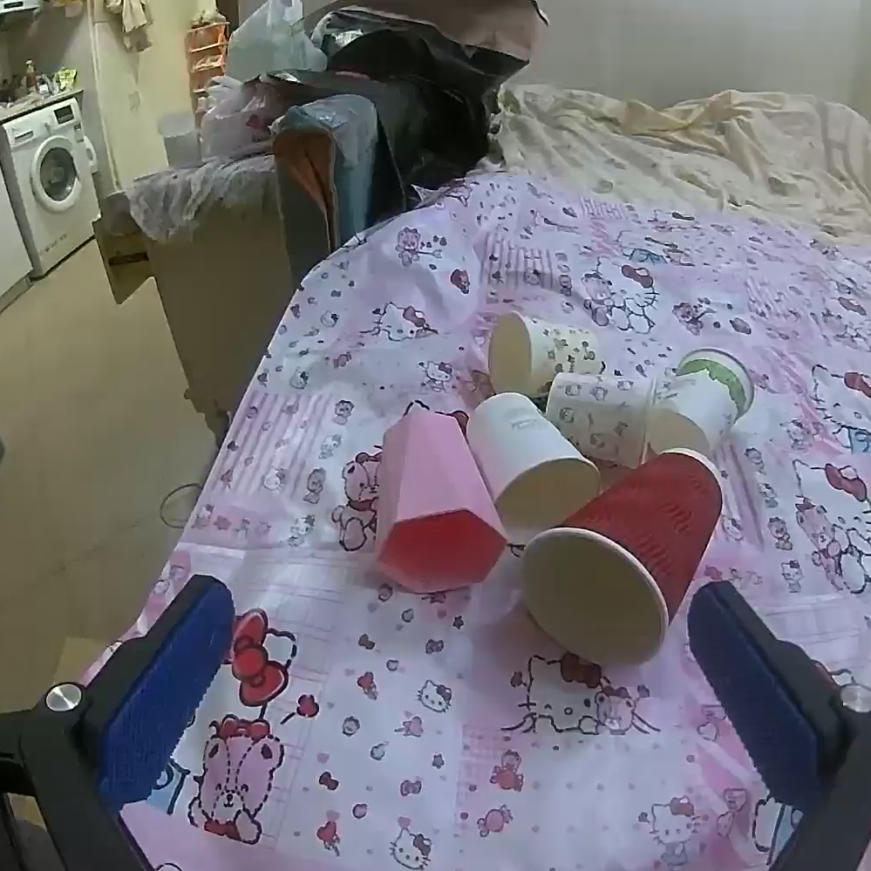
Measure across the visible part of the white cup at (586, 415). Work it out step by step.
Physical size ≈ 7.1 cm
Edge pixels: (546, 409), (647, 425)
Size in the image = √((647 - 546)² + (425 - 409)²) = 102 px
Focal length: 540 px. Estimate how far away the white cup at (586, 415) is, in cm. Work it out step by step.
Depth = focal length × physical size / size in the image = 540 × 7.1 / 102 = 37.6 cm
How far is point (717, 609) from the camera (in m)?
0.09
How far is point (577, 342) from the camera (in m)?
0.41
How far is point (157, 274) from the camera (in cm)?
82.3
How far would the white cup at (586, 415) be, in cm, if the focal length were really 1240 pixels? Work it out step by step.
Depth = focal length × physical size / size in the image = 1240 × 7.1 / 102 = 86.3 cm
